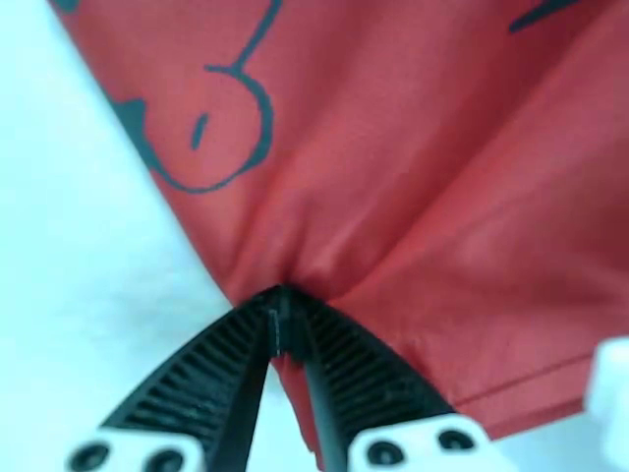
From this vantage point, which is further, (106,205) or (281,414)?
(281,414)

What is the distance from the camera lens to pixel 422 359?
13.3 cm

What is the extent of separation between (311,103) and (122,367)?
0.301 feet

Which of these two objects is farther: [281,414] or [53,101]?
[281,414]

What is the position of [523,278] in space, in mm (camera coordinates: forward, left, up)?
(128, -60, -12)

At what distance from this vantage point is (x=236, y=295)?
127mm

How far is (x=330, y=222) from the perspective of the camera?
0.12 meters

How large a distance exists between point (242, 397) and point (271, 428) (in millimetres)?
50

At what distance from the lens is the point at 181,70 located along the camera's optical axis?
0.11 m

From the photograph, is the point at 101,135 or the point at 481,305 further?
the point at 481,305

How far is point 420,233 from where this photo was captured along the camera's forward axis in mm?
123

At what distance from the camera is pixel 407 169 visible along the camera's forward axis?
0.388ft

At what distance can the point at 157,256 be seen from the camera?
0.12m

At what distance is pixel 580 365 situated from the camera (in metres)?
0.13

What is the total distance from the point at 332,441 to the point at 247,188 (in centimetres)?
6.6

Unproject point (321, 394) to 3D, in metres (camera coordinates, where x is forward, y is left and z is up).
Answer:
(0.091, -0.002, -0.032)

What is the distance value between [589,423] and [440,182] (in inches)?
3.61

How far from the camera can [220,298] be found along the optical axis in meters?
0.12

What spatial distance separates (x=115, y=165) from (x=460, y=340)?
4.24 inches

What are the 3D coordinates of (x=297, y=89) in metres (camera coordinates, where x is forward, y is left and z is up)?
(0.112, 0.004, 0.037)
